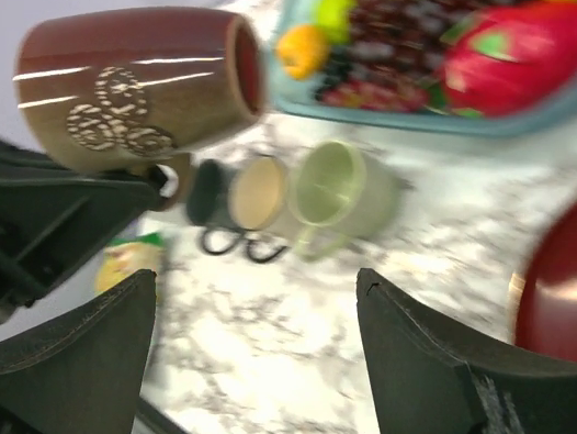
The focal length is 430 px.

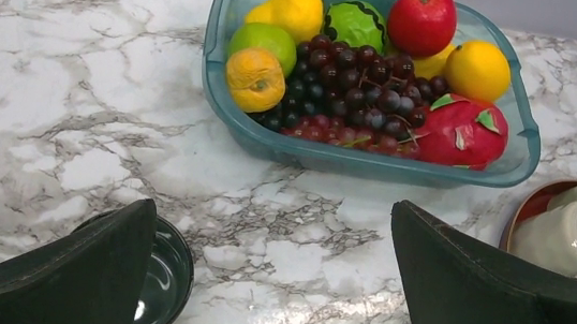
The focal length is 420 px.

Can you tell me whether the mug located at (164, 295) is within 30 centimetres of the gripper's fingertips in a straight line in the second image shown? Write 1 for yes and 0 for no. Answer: 1
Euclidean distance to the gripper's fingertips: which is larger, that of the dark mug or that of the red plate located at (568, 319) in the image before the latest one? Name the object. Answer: The red plate.
